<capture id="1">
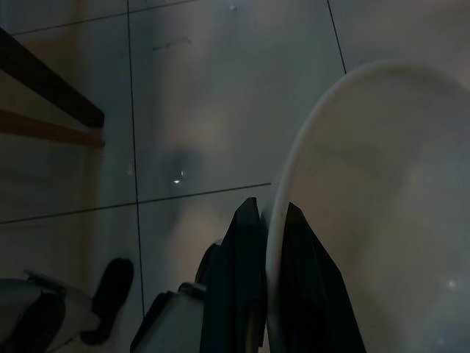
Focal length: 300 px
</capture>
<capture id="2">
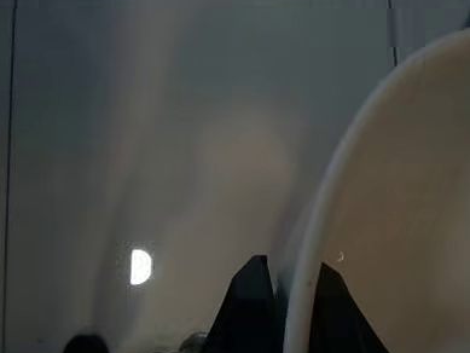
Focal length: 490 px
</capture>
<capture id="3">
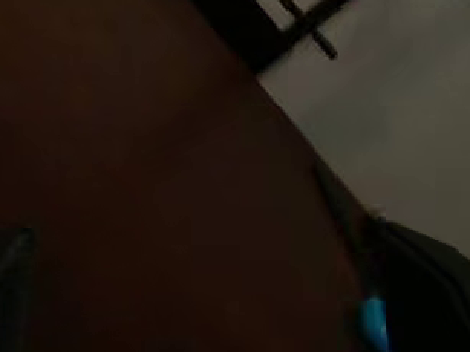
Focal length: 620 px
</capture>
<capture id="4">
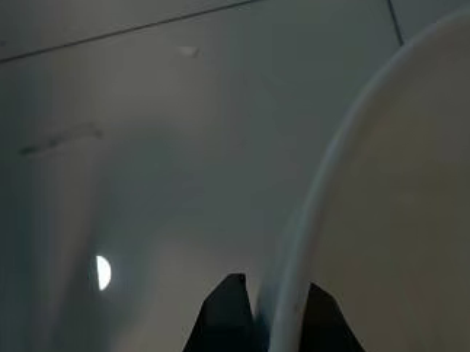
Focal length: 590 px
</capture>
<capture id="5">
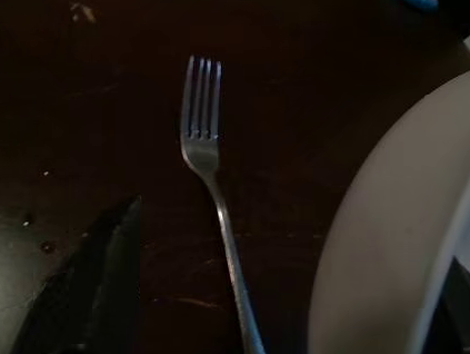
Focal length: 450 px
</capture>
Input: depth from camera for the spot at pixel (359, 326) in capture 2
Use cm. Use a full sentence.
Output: The spot at pixel (359, 326) in capture 2 appears at a camera distance of 7.5 cm.
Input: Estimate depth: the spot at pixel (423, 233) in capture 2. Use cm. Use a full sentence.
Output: The spot at pixel (423, 233) in capture 2 is at a depth of 12.7 cm.
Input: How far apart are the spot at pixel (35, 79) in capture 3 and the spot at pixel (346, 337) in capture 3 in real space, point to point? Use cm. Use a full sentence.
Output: A straight line from the spot at pixel (35, 79) in capture 3 to the spot at pixel (346, 337) in capture 3 would be 28.8 cm long.
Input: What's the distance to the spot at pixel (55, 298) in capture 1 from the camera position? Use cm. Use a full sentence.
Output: The z-distance from the camera to the spot at pixel (55, 298) in capture 1 is 42.6 cm.
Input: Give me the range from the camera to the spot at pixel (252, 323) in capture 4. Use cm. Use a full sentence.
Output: The estimated depth of the spot at pixel (252, 323) in capture 4 from the camera is 8.0 cm.
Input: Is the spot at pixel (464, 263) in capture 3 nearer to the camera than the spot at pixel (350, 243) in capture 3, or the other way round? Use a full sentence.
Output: For the spot at pixel (350, 243) in capture 3 versus the spot at pixel (464, 263) in capture 3, closer to the camera is the spot at pixel (464, 263) in capture 3.
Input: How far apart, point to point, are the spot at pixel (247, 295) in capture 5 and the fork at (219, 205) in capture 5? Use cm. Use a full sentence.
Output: The straight-line distance between the spot at pixel (247, 295) in capture 5 and the fork at (219, 205) in capture 5 is 4.4 cm.
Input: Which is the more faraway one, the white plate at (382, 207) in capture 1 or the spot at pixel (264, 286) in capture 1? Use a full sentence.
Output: Of the two, the white plate at (382, 207) in capture 1 and the spot at pixel (264, 286) in capture 1, the farther is the white plate at (382, 207) in capture 1.
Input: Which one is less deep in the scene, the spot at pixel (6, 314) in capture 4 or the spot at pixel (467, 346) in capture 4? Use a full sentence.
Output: In the comparison between the spot at pixel (6, 314) in capture 4 and the spot at pixel (467, 346) in capture 4, the closer to the camera is the spot at pixel (467, 346) in capture 4.
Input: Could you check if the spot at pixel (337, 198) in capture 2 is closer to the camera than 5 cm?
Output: Nope.
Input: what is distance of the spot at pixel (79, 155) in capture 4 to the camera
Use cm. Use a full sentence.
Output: Seen from the camera, the spot at pixel (79, 155) in capture 4 lies at a depth of 76.8 cm.
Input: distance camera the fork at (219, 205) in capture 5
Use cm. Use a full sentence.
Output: The camera depth at the fork at (219, 205) in capture 5 is 22.2 cm.
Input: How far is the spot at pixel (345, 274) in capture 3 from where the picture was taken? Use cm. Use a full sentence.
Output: Judging by eye, the spot at pixel (345, 274) in capture 3 is 54.5 cm from the camera.
